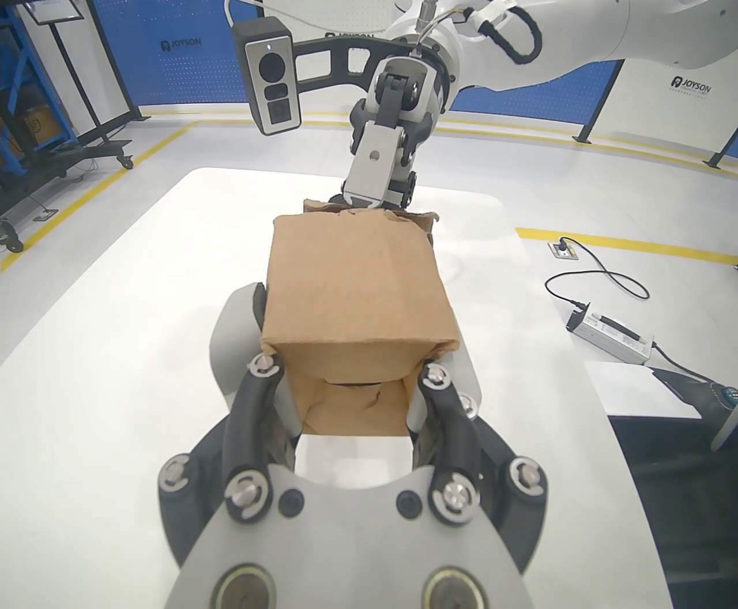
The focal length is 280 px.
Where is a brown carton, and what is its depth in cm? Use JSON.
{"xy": [357, 303], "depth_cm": 9.8}
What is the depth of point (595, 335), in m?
0.989
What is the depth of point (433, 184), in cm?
186.6
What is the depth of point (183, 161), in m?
2.009
